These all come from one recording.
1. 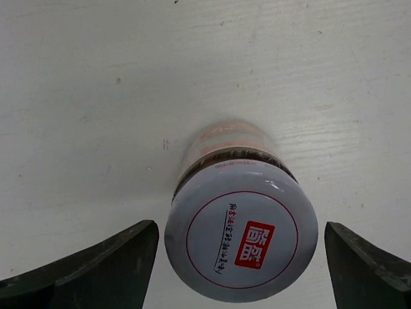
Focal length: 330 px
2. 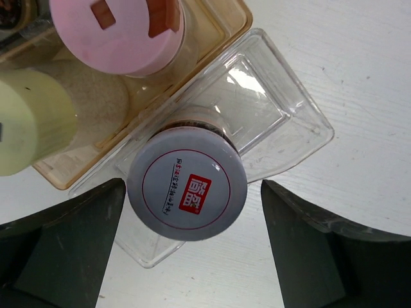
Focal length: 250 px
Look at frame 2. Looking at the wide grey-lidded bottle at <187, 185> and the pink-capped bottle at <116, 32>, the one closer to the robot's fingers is the wide grey-lidded bottle.
